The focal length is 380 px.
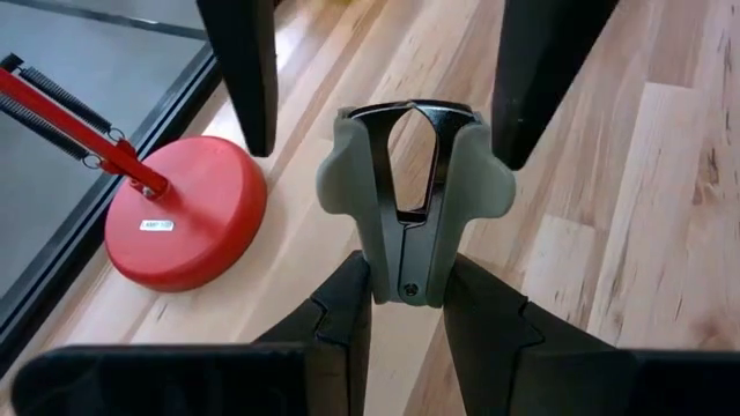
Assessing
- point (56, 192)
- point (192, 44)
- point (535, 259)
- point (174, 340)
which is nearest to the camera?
point (535, 259)

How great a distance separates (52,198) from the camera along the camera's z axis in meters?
1.644

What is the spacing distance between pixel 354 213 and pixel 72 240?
381 millimetres

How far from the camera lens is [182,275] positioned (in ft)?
0.971

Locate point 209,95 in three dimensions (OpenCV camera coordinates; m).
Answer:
(-0.183, -0.131, 0.418)

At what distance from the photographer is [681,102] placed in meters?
0.292

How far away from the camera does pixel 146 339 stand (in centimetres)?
30.2

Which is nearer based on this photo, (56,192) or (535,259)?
(535,259)

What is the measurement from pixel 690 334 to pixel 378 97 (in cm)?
29.7

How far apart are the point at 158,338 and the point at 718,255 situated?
16.01 inches

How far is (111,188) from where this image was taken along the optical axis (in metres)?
0.367

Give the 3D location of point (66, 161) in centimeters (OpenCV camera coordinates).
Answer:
(-143.5, -23.7, 173.5)

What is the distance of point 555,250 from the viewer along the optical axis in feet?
0.862

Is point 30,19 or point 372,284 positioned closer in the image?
point 372,284

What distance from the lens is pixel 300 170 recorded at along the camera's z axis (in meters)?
0.344

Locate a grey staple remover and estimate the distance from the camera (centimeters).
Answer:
(411, 186), 31.1 centimeters

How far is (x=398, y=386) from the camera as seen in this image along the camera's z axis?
0.246m

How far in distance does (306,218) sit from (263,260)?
0.050 m
